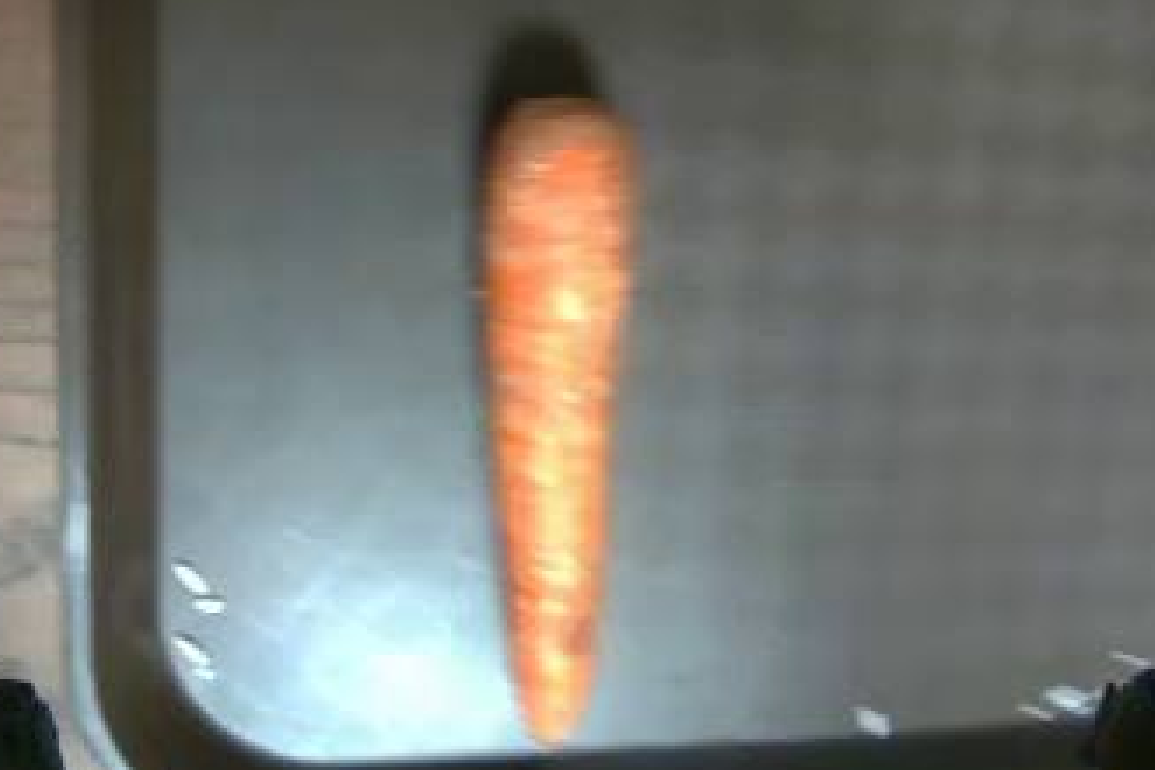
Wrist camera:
- Could you tell me whether the carrot would fit into a gap 2 inches wide?
- yes
- What's the range from the camera to the carrot, in inches?
- about 7.7 inches
